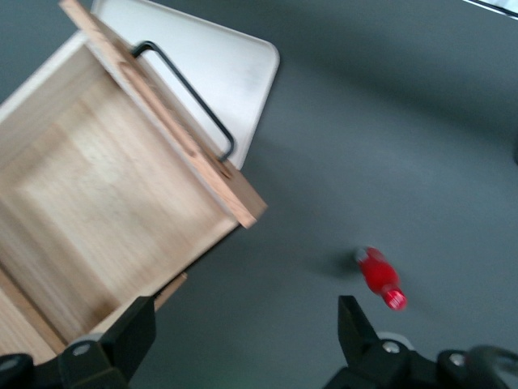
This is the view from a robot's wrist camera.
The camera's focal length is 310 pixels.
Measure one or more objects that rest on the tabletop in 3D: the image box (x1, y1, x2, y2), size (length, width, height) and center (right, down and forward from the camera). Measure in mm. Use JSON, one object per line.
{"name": "red bottle", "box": [355, 247, 407, 310], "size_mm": [41, 39, 193], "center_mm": [196, 126, 521]}

